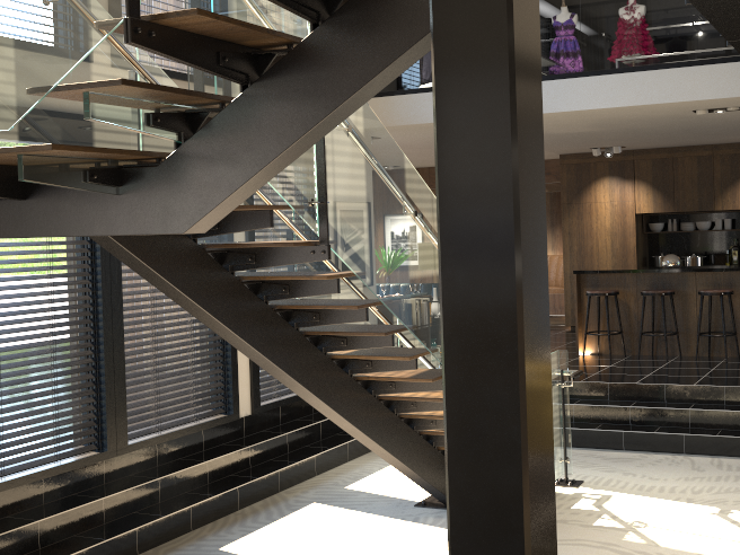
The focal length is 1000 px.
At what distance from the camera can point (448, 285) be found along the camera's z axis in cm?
201

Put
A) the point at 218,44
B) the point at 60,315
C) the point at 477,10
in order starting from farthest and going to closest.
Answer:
the point at 60,315 > the point at 218,44 > the point at 477,10

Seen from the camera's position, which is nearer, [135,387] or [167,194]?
[167,194]

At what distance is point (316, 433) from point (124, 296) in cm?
259

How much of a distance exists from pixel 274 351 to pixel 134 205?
79.1 inches

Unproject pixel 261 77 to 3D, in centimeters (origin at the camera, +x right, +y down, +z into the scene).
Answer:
(-36, -67, 334)

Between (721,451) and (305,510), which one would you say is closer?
(305,510)

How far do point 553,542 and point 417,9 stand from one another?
1700mm

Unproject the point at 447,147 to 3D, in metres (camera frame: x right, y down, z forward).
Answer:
(0.16, -0.26, 1.99)

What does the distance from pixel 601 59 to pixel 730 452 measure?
2592 cm

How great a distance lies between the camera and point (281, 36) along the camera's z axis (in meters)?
3.23

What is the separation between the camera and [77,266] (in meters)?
7.25

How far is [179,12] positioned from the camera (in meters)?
2.89

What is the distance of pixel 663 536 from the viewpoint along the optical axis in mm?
6662

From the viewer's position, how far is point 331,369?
6010 millimetres

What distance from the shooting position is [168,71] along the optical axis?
316 inches

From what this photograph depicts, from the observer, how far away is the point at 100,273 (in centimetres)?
737

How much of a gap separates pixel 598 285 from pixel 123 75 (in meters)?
7.94

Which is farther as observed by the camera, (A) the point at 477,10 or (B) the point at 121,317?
(B) the point at 121,317

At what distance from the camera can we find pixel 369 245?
537cm

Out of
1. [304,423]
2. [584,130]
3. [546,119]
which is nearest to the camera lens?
[304,423]

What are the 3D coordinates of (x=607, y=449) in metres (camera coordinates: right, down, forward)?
(2.23, 1.62, 9.33)

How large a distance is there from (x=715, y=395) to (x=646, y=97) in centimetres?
291
